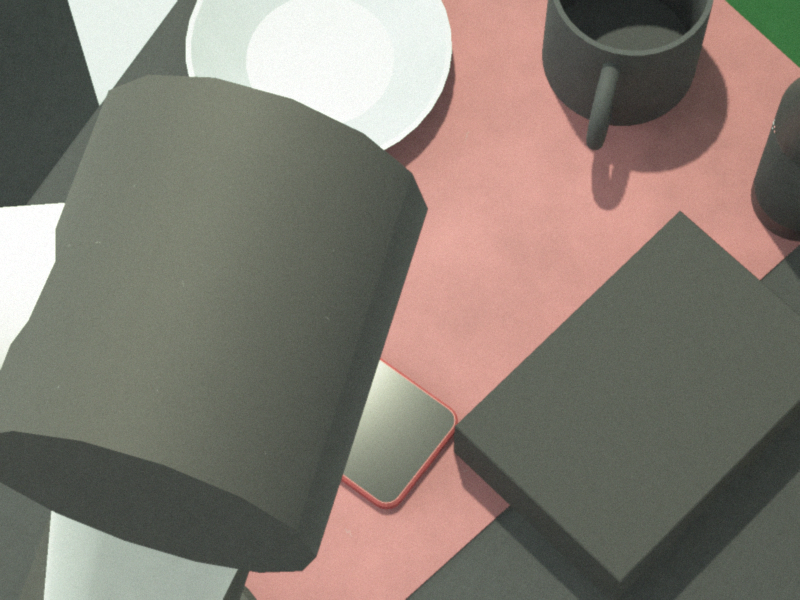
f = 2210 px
In this image, which is closer: the plate seen at (330,56) or point (30,428)?
point (30,428)
i need the depth for point (660,534)
Use centimeters.
114.3 centimeters
Can you tell how far point (585,552) is from the camera, in centimeters?
114.5 centimeters
What's the depth to the mug seen at (619,72), in centimeters?
121.2 centimeters
Tell me if point (440,441) is beyond 54 centimeters from the camera.
yes
